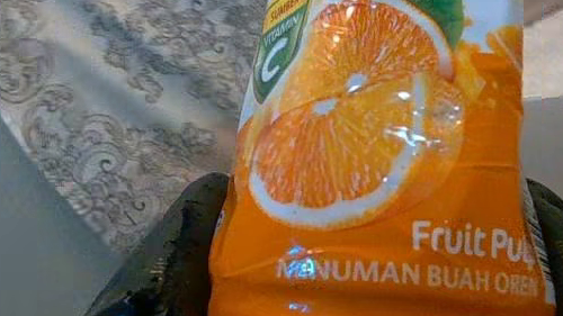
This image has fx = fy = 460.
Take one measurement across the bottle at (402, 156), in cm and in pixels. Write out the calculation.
Real span ≈ 4.2 cm
Opposite edges: (237, 156), (518, 156)
Span in the image = 518 − 237 = 281 px
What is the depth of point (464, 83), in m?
0.068
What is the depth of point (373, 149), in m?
0.064
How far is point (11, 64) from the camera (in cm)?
67.0
